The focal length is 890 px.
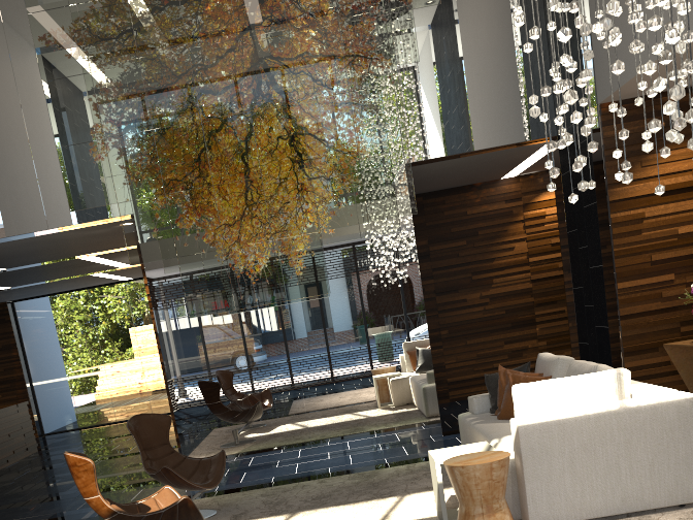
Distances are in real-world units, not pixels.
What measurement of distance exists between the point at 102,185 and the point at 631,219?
15.5ft

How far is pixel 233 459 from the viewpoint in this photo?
9398mm

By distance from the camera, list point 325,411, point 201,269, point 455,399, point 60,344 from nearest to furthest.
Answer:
point 201,269 < point 325,411 < point 455,399 < point 60,344

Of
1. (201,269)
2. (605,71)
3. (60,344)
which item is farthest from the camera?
(60,344)

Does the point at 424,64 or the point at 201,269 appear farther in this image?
the point at 424,64

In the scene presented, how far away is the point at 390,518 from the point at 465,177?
6.40m

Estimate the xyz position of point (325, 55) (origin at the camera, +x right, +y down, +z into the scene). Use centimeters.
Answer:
(-20, -174, 871)

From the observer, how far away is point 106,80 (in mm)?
8655

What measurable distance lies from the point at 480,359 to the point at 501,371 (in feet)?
16.6

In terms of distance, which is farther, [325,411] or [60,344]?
[60,344]

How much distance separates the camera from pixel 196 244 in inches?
338

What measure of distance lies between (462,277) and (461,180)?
133 centimetres

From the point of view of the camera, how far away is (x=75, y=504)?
8.90m

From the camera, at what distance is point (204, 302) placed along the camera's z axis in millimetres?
8568

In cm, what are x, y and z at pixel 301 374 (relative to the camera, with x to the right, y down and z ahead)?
(-47, 117, 946)

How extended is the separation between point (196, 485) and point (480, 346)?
636 cm

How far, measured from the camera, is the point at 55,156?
953cm

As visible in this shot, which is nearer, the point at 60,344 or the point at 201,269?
the point at 201,269

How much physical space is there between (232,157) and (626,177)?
551cm

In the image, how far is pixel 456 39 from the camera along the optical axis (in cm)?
968

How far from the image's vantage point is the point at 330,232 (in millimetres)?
9550

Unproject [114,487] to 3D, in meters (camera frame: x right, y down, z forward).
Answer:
(-2.59, 2.46, 9.59)

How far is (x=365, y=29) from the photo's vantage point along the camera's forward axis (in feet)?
28.6
